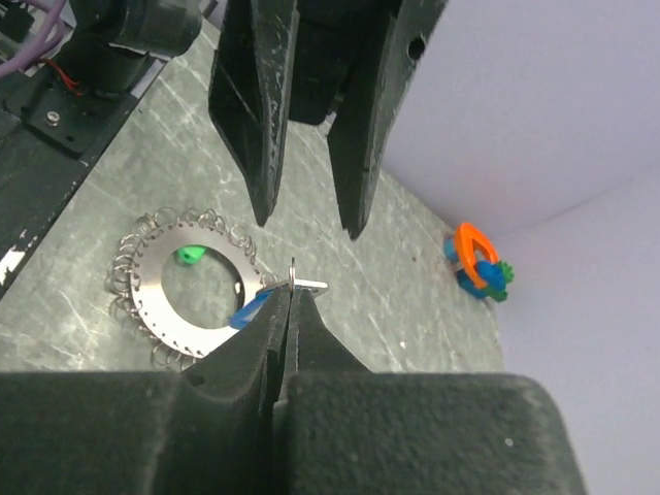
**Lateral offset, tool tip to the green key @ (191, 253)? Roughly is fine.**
Left 108 millimetres.

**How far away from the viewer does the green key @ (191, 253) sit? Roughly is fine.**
431 millimetres.

